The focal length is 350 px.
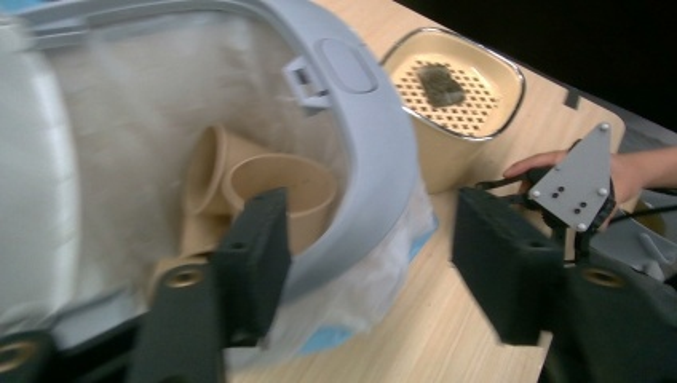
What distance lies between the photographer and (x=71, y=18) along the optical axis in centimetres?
18.1

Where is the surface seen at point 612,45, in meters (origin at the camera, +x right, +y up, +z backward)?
(0.774, 0.409, -0.963)

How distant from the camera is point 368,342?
34.3 centimetres

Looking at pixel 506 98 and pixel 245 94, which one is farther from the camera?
pixel 506 98

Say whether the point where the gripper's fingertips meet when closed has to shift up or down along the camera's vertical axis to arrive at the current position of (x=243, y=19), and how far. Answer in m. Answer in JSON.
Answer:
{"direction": "up", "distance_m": 0.110}

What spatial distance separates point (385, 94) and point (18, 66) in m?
0.179

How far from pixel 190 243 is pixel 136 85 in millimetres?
130

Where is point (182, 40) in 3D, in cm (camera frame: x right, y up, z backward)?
(-9.6, 9.4, -21.4)

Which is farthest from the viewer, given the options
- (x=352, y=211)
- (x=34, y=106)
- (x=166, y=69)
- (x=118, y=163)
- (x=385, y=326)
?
(x=385, y=326)

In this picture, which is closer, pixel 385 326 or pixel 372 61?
pixel 372 61

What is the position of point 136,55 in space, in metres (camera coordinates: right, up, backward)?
(-0.123, 0.084, -0.211)

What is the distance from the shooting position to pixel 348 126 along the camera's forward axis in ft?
0.505

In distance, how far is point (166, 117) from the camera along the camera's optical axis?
0.838 ft

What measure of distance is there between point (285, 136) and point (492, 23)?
37.37 inches

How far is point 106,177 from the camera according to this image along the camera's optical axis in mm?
246

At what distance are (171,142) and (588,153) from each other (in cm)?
34.6

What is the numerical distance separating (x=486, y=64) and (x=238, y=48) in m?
0.290

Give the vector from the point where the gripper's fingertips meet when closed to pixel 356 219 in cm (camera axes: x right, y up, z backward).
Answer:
(-0.3, -0.5, -2.3)

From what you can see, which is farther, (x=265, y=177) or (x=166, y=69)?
(x=265, y=177)

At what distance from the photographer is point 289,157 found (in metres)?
0.262

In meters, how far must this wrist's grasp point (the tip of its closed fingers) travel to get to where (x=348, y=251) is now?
0.025

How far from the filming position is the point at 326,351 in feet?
1.102

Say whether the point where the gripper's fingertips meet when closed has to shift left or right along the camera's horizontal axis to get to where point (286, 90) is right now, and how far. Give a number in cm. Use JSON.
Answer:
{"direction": "left", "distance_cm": 4.6}

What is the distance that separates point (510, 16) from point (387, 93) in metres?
1.004

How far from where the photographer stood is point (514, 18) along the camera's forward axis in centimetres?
95.7

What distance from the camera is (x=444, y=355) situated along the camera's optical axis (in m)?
0.344

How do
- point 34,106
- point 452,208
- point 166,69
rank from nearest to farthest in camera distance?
point 34,106, point 166,69, point 452,208
